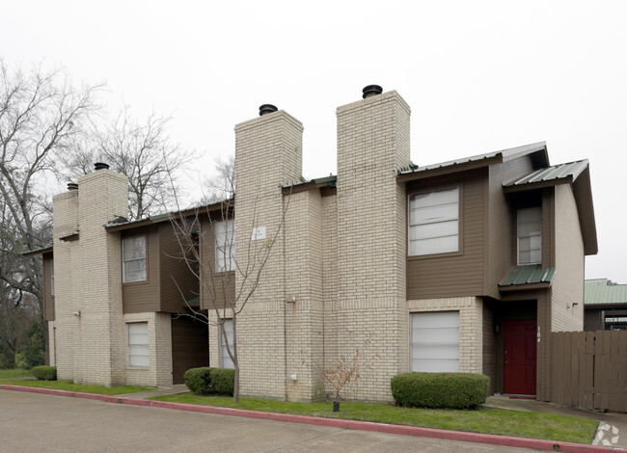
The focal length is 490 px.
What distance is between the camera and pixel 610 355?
10.6 meters

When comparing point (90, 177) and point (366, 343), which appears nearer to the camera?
point (366, 343)

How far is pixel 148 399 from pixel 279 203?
21.0 feet

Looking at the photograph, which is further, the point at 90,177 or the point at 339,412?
the point at 90,177

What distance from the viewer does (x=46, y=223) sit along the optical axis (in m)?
31.3

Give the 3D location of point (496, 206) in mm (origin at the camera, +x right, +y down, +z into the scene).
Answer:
(4379, -474, 11781)

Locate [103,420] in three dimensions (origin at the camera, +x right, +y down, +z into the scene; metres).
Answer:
(-4.70, 4.36, 11.02)

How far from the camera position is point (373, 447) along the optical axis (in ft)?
26.0

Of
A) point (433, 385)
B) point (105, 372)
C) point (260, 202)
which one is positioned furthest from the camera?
point (105, 372)

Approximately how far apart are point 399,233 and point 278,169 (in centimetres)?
379

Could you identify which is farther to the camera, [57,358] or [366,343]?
[57,358]

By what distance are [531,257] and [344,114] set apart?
6194 millimetres

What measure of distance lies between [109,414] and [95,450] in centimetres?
398

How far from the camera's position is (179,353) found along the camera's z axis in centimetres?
1727

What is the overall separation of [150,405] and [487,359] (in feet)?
28.9

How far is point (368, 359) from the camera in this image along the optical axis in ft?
38.8

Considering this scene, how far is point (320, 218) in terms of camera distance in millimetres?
13273

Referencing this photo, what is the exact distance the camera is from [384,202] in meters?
12.0

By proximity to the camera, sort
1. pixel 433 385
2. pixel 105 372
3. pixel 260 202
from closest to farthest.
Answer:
pixel 433 385 < pixel 260 202 < pixel 105 372

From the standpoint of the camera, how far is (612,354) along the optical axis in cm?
1062

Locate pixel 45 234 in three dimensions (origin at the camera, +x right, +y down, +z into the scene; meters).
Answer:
(-16.89, 0.52, 31.03)

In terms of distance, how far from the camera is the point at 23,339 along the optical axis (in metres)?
32.3

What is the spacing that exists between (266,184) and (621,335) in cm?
916
